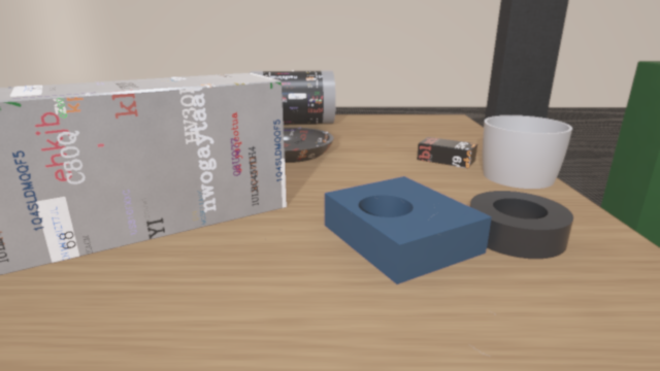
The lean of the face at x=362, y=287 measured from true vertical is 90 deg.
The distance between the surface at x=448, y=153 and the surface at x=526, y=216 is 5.2 inches.
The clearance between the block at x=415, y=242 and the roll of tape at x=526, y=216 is 0.2 inches.
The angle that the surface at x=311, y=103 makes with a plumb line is 3 deg.
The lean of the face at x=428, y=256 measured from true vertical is 0 deg.
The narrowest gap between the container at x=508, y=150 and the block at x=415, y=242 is 3.9 inches.
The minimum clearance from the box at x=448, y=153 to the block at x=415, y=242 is 4.5 inches.
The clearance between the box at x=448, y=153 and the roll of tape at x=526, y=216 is 4.1 inches.
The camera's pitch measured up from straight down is 69 deg.
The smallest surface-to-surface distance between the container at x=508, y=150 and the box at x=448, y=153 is 0.4 inches.
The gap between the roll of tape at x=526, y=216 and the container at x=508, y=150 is 2.3 inches.
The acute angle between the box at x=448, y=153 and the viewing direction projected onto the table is 59 deg.
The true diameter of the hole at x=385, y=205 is 1.3 inches.
